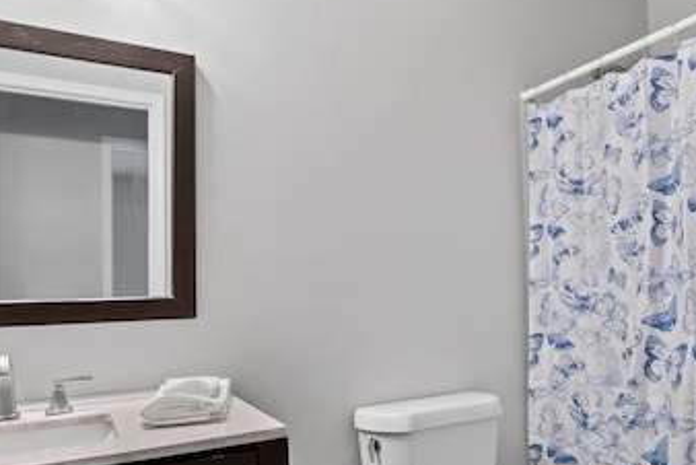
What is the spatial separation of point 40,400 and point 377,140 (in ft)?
3.83

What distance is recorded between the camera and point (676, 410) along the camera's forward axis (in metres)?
1.47

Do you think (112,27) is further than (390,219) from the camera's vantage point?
No

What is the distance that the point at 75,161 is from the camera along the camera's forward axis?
1.45 meters

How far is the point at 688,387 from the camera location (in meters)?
1.45

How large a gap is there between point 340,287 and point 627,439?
3.24 ft

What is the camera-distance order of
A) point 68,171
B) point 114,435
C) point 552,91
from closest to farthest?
point 114,435, point 68,171, point 552,91

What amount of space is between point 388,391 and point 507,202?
82cm

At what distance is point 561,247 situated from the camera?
1906 mm

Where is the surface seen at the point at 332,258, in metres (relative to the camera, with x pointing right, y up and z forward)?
(-0.04, -0.09, 1.70)

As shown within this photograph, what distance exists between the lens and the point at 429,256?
1862 millimetres

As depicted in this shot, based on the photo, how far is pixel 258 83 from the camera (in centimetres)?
166

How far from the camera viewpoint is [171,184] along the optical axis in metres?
1.51

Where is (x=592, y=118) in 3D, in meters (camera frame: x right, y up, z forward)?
(0.79, 0.36, 1.85)

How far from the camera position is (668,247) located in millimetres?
1579

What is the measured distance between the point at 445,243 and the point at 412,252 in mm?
138

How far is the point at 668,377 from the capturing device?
1.51 m

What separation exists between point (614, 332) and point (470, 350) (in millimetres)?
462

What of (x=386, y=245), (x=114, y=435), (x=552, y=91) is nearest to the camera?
(x=114, y=435)

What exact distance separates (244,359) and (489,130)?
1.16 metres

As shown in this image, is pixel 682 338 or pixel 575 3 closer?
pixel 682 338

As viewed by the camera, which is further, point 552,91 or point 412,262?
point 552,91

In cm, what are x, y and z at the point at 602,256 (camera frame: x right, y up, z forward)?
(81, -8, 177)
